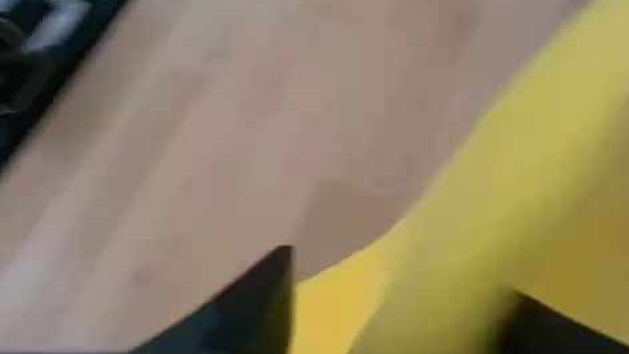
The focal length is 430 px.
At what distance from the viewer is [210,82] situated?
27.5cm

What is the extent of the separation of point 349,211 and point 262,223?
46mm

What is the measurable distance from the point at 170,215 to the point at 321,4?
16.6cm

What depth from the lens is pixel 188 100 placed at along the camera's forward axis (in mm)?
271

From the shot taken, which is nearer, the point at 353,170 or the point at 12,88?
the point at 353,170

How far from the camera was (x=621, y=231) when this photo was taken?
180mm

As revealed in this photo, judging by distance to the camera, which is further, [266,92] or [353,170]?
[266,92]

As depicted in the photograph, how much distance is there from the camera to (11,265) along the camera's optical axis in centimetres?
24.1

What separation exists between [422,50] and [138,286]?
206mm

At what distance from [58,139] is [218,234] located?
0.133m

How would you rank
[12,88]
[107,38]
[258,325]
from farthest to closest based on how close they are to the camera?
[107,38] → [12,88] → [258,325]

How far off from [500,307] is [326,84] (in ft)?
0.668

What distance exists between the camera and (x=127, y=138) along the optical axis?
26.7 cm

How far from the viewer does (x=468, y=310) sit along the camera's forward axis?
2.92 inches

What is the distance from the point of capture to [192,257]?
223 millimetres

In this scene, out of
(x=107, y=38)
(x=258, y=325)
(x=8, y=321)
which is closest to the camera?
(x=258, y=325)

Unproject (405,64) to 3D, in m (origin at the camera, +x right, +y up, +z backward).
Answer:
(0.053, 0.065, -0.255)

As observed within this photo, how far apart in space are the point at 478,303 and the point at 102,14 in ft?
1.102

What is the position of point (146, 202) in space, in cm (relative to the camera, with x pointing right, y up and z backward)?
(-9.4, -1.4, -24.3)

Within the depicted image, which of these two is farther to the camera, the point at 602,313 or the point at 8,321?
the point at 8,321

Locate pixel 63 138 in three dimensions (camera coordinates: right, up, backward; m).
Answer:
(-0.158, 0.024, -0.276)

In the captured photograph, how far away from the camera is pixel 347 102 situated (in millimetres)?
250

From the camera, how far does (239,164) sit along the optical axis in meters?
0.244
